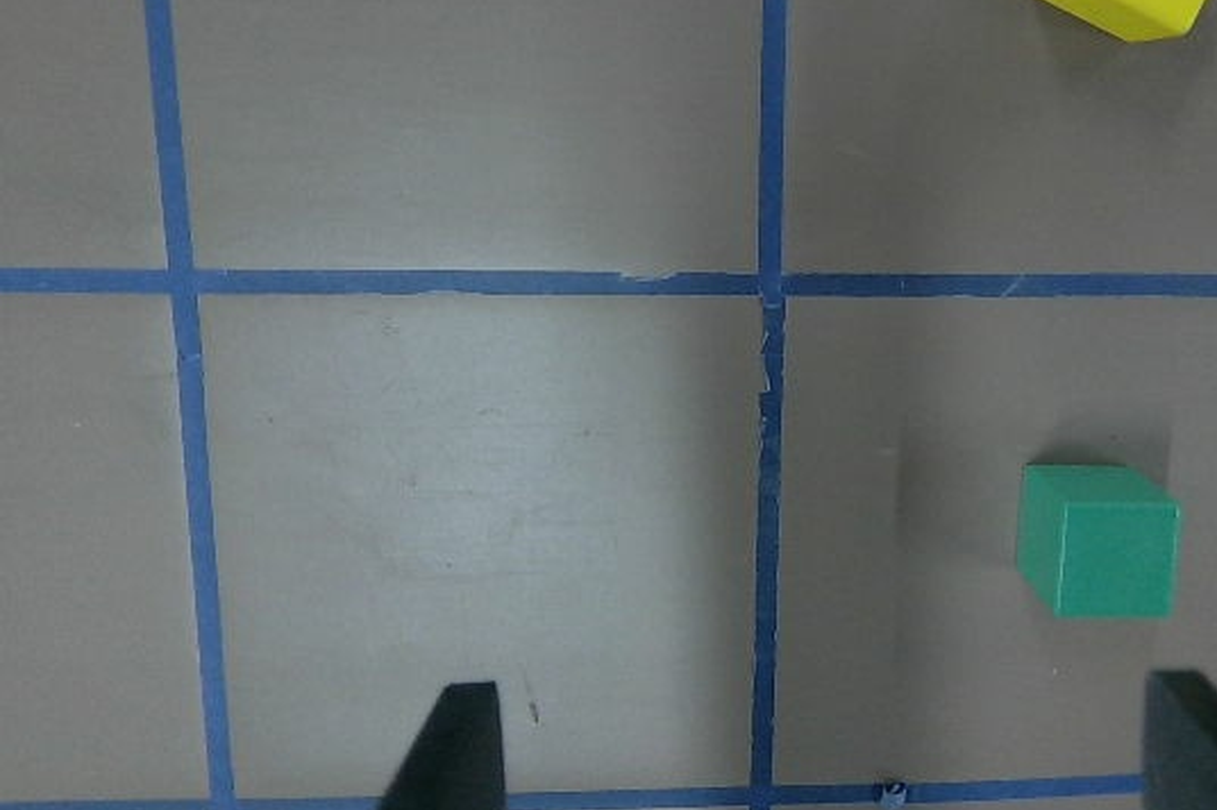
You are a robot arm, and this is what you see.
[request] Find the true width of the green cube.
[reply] about 6.6 centimetres
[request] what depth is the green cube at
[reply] about 42.1 centimetres
